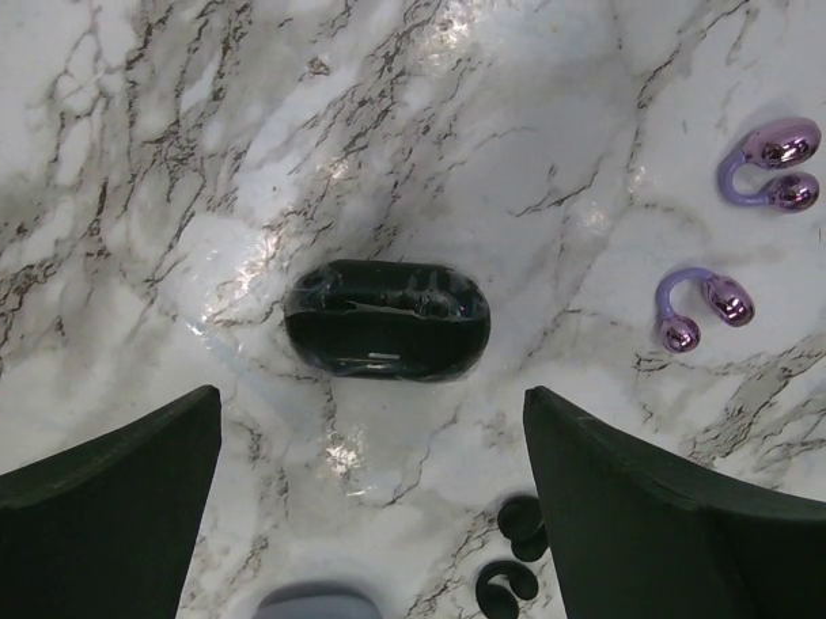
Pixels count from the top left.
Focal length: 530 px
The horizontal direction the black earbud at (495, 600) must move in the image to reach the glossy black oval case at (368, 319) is left.
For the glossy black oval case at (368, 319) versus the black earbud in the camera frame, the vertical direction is up.
